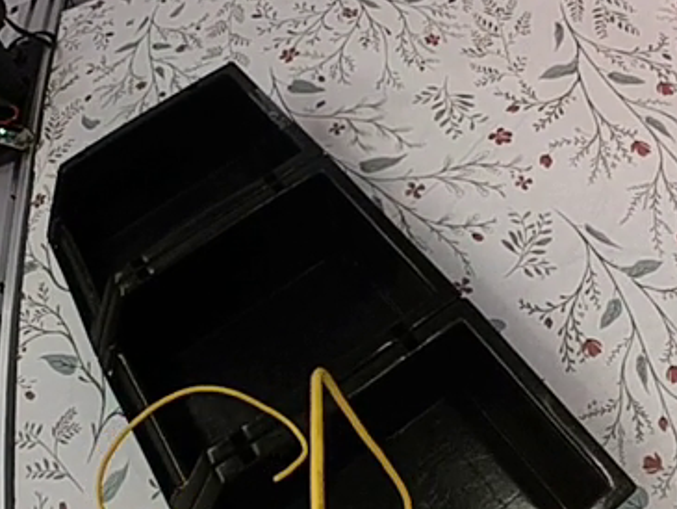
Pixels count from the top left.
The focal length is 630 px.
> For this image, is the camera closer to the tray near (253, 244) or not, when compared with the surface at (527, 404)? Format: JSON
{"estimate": false}
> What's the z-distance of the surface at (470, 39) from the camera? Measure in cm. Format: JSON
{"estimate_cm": 51.3}
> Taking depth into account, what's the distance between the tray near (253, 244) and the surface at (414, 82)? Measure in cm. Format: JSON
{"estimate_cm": 21.8}
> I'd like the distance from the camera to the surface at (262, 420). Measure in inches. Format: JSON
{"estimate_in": 10.8}
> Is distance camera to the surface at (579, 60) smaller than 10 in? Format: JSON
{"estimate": false}
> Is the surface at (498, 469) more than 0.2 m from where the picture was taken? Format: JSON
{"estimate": true}
